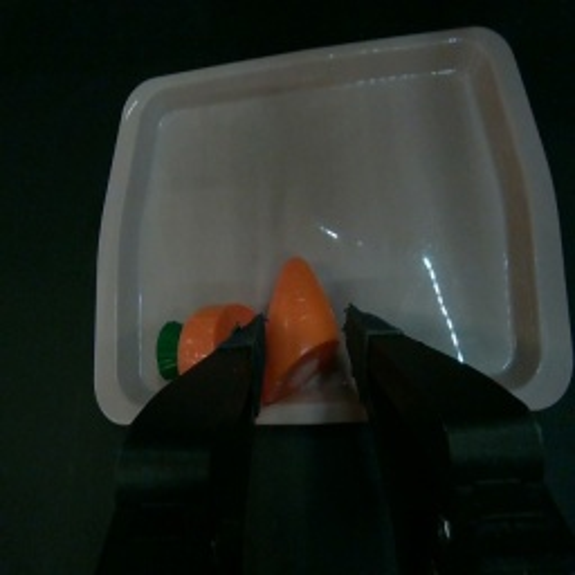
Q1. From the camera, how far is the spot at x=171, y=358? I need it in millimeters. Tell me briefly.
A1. Estimated at 155 mm.

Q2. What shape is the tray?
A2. Roughly rectangular with rounded corners.

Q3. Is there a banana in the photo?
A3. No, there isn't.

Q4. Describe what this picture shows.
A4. A dark gripper reaches into a pale tray on a dark surface, with two orange pieces that look like a toy carrot, one of them with a green end, near the tray's edge.

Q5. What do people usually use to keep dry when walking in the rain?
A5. An umbrella or a raincoat.

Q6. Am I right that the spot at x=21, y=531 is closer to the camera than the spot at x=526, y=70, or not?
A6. yes

